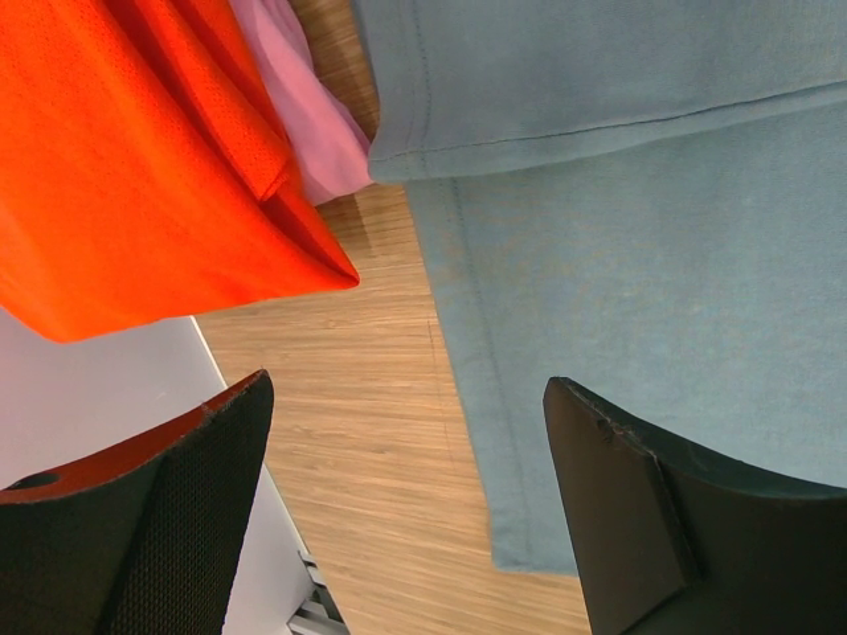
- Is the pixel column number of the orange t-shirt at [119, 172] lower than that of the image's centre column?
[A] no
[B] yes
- B
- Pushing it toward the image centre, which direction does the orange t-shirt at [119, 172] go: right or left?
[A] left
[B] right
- B
